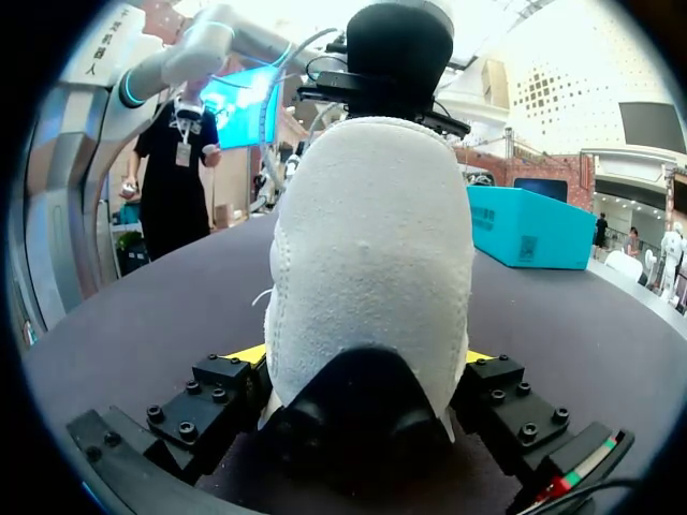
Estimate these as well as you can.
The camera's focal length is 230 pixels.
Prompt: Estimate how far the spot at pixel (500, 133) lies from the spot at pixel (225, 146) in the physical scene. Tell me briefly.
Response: I'd say 676.6 cm.

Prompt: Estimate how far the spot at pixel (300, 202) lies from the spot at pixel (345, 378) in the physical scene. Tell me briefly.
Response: I'd say 4.9 cm.

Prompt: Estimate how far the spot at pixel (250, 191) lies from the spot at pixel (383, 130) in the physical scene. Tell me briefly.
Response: I'd say 470.7 cm.

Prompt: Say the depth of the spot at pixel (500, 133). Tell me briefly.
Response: The camera is 475.2 cm from the spot at pixel (500, 133).

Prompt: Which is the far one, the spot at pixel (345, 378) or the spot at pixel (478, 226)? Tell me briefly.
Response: The spot at pixel (478, 226), by depth.

